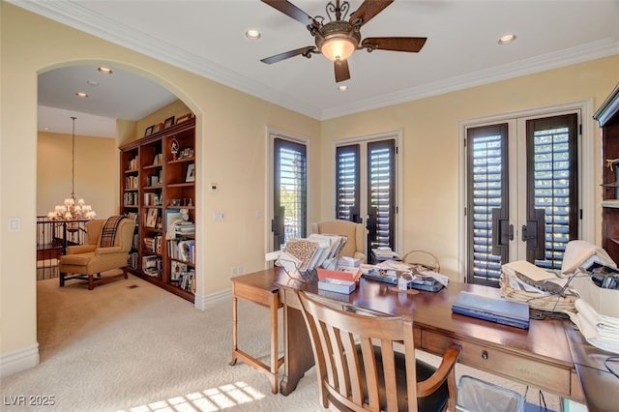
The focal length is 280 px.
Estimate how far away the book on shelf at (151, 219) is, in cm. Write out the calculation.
Endpoints: (152, 208), (151, 227)
True size ~ 31.9 cm
Size in pixels = sqrt((152 - 151)**2 + (227 - 208)**2) = 19 px
Distance from the camera = focal length * true size / size in pixels = 280 * 31.9 / 19 = 470.1 cm
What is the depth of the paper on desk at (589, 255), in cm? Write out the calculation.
Endpoints: (560, 270), (616, 265)
True size ~ 27.4 cm
Size in pixels = sqrt((616 - 560)**2 + (270 - 265)**2) = 56 px
Distance from the camera = focal length * true size / size in pixels = 280 * 27.4 / 56 = 137.0 cm
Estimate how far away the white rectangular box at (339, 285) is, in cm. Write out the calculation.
Endpoints: (317, 283), (355, 288)
True size ~ 22.4 cm
Size in pixels = sqrt((355 - 317)**2 + (288 - 283)**2) = 38 px
Distance from the camera = focal length * true size / size in pixels = 280 * 22.4 / 38 = 165.1 cm
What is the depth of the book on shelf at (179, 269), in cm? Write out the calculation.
Endpoints: (177, 261), (177, 281)
True size ~ 28.3 cm
Size in pixels = 281 - 261 = 20 px
Distance from the camera = focal length * true size / size in pixels = 280 * 28.3 / 20 = 396.2 cm
